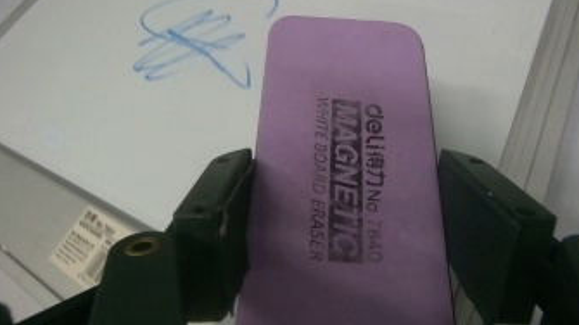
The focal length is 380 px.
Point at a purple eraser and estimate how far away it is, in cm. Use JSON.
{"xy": [346, 305], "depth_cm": 7.7}
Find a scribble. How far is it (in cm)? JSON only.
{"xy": [204, 33], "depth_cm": 24.6}
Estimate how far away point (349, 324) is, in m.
0.076
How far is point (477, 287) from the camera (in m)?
0.077
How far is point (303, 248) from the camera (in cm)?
8.2
